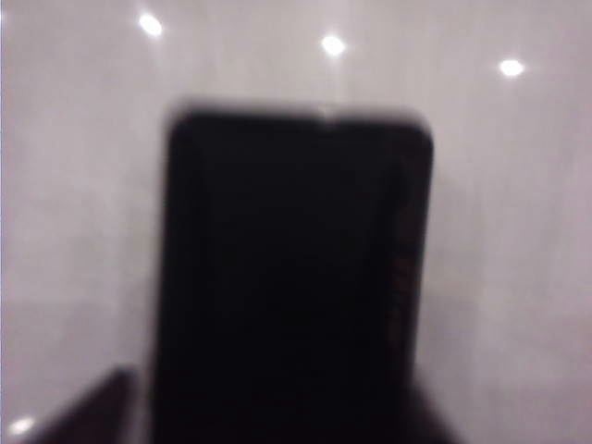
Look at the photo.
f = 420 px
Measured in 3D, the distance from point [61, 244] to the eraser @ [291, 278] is 0.065 m.
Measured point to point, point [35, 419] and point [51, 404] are 0.007 m apart.
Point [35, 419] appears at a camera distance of 0.119 m.
